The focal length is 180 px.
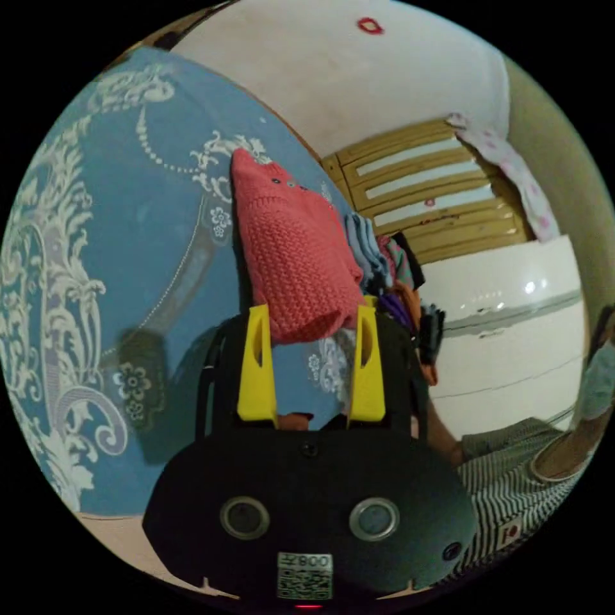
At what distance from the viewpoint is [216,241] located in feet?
1.062

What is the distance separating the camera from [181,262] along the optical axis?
0.258 meters

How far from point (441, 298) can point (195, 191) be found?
2.251 meters

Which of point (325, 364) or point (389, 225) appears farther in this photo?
point (389, 225)

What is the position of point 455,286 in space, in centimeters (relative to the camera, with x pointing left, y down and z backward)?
(-164.6, -30.7, -163.0)

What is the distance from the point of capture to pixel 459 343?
5.205 feet

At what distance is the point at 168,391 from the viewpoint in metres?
0.206

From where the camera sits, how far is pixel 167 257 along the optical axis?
23.6 cm

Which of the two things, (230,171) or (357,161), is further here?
(357,161)

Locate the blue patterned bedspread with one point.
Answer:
(128, 224)

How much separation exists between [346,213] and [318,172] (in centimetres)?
36.7

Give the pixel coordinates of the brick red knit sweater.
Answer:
(291, 257)

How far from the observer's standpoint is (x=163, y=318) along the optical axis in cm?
22.1

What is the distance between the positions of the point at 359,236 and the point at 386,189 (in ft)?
6.341

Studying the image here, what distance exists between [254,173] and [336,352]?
62.6cm

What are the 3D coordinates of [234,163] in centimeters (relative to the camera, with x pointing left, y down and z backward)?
(19.6, -38.6, -34.1)

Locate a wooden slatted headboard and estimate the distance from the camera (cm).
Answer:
(435,192), 175.7 cm

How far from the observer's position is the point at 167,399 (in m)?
0.201

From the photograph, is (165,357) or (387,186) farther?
(387,186)

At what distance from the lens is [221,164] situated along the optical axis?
1.096ft
